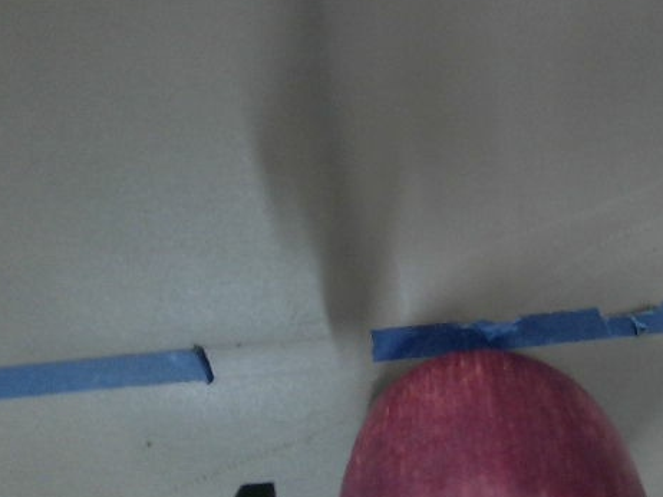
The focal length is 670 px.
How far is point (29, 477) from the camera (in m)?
0.188
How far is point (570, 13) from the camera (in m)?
0.141
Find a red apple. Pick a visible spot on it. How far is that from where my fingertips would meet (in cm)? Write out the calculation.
Where the fingertips would meet: pixel (475, 494), depth: about 16.0 cm
Red apple: pixel (491, 483), depth: about 13.1 cm
Ahead = object depth - fingertip depth = 13.1 - 16.0 = -2.9 cm
Right of the fingertips: about 0.1 cm
Down from the fingertips: about -1.3 cm
Total distance = sqrt(ahead^2 + right^2 + down^2) = sqrt((-2.9)^2 + 0.1^2 + (-1.3)^2) = 3.2 cm
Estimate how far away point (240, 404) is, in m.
0.180
